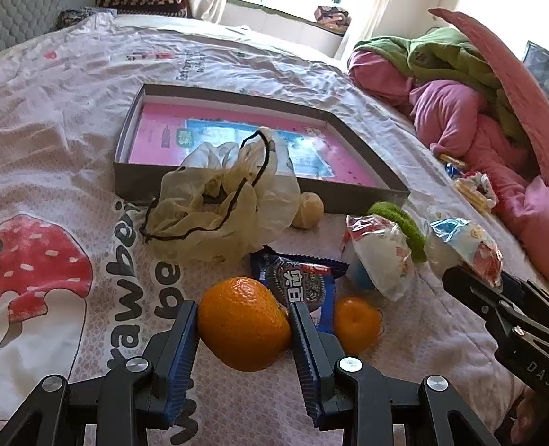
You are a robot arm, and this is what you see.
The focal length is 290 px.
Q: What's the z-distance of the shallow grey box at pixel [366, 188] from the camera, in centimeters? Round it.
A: About 28 centimeters.
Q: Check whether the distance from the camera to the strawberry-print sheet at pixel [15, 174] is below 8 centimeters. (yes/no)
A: No.
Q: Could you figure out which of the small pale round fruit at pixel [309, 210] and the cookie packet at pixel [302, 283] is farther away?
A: The small pale round fruit.
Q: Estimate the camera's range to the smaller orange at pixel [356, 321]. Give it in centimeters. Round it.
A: About 17 centimeters.
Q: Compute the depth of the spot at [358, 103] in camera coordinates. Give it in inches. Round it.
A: About 28 inches.
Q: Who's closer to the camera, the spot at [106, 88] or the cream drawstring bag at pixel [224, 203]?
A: The cream drawstring bag at pixel [224, 203].
